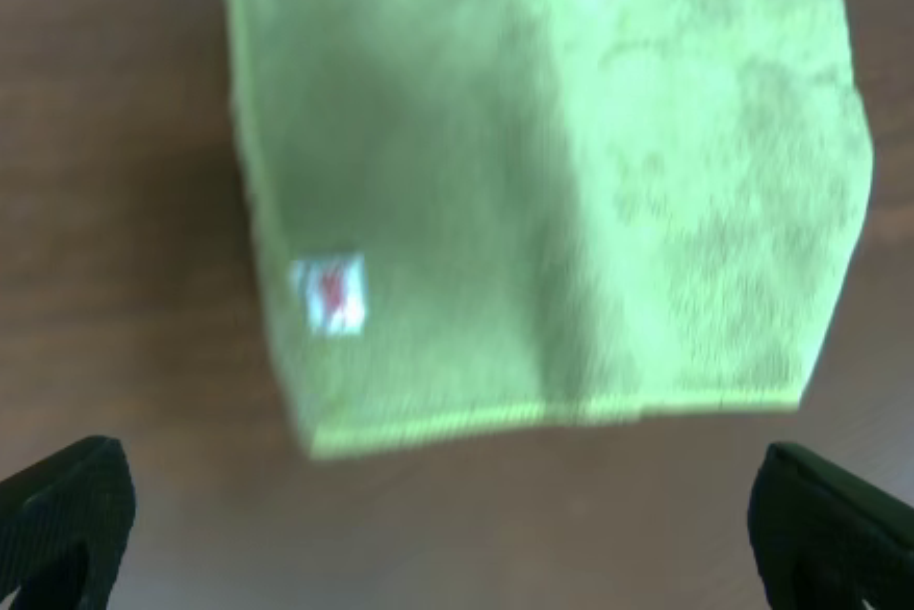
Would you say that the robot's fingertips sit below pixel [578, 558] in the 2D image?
no
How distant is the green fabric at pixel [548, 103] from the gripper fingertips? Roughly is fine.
approximately 196 millimetres
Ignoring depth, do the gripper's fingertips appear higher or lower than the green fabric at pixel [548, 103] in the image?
lower
